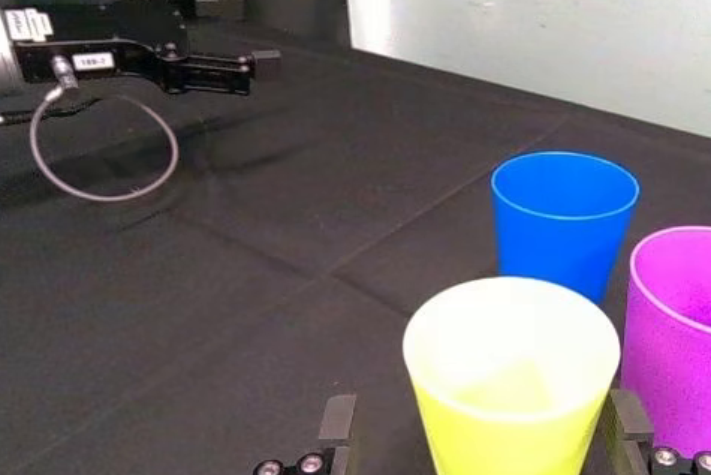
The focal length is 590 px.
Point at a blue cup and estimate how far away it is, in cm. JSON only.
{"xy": [563, 204], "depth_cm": 29.7}
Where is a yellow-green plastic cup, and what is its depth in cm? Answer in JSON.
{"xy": [506, 438], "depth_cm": 15.2}
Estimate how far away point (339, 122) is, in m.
0.53
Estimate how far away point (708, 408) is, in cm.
20.1
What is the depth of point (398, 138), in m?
0.50
